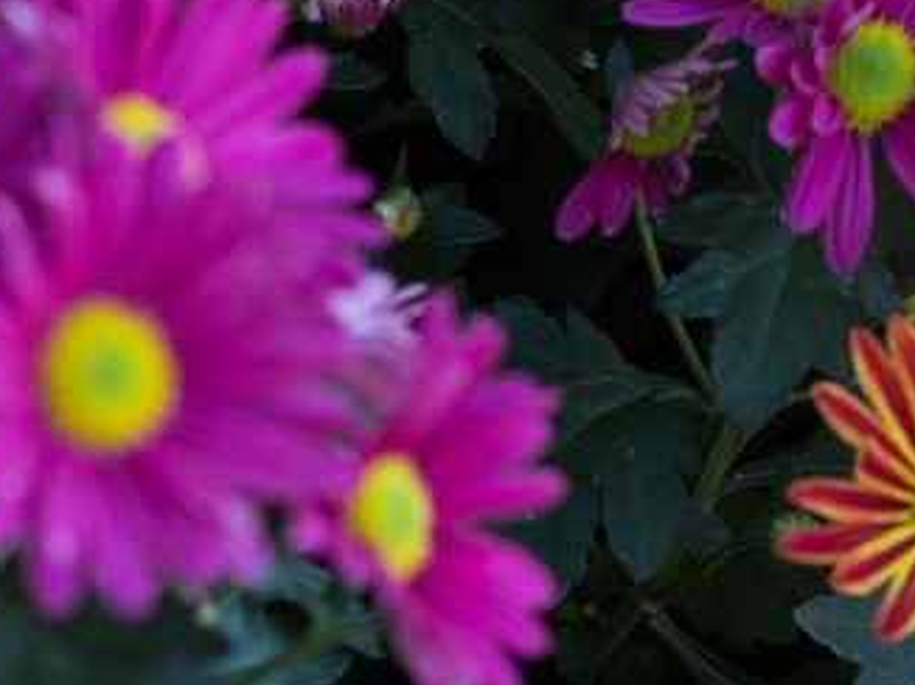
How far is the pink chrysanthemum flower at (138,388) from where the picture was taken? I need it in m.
0.473 m
